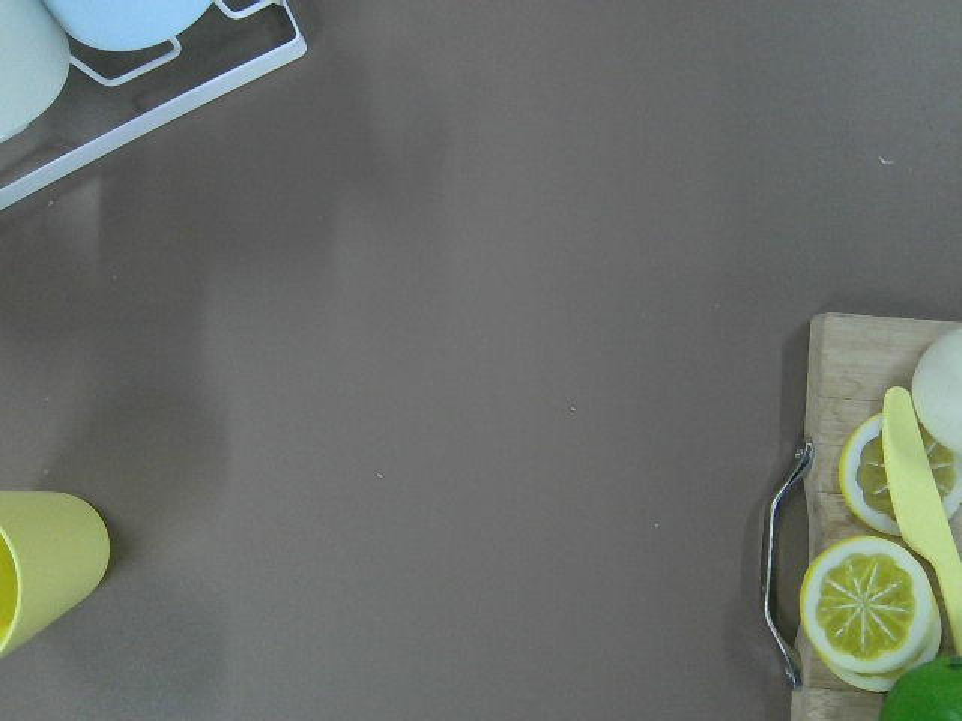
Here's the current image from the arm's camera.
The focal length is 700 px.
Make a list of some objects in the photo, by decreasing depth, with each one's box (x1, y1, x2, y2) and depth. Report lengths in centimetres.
white dish rack: [0, 0, 307, 210]; 36.0 cm
wooden cutting board: [791, 314, 962, 721]; 33.0 cm
lemon slice: [839, 413, 962, 536]; 32.2 cm
yellow knife: [882, 386, 962, 653]; 31.5 cm
lemon slice: [827, 613, 942, 692]; 30.7 cm
lemon slice: [800, 536, 938, 674]; 30.6 cm
yellow cup: [0, 491, 110, 656]; 30.0 cm
white cup: [0, 0, 69, 141]; 26.0 cm

